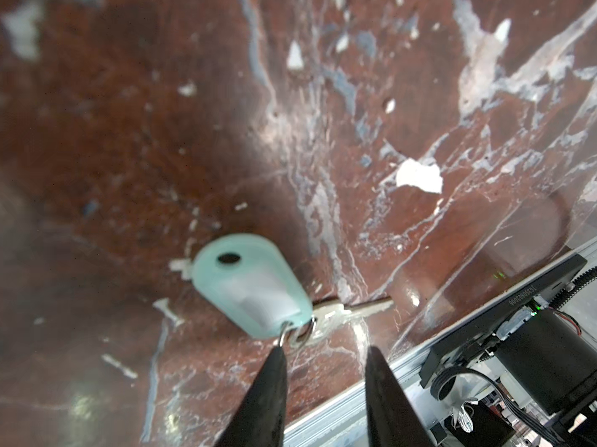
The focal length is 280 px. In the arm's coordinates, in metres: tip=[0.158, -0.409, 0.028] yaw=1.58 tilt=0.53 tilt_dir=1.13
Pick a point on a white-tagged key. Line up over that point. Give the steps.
White-tagged key: pixel (331, 313)
Spot straight below the gripper: (303, 325)
Offset right in the picture: about 0.012 m
Offset up in the picture: about -0.004 m
Picture right, in the arm's axes = (cos(yaw), sin(yaw)) = (cos(1.58), sin(1.58)) = (-0.009, 1.000)
Picture up, in the arm's axes = (-sin(yaw), cos(yaw)) = (-1.000, -0.009)
Move = offset right * picture right + offset up * picture up = 0.012 * (-0.009, 1.000) + (-0.004) * (-1.000, -0.009) = (0.004, 0.012) m
Goal = tip + move = (0.158, -0.409) + (0.004, 0.012) = (0.162, -0.397) m
Distance to move = sqrt(0.004^2 + 0.012^2) = 0.013 m
Lined up before moving (within 0.02 m)? 0.013 < 0.02, so yes
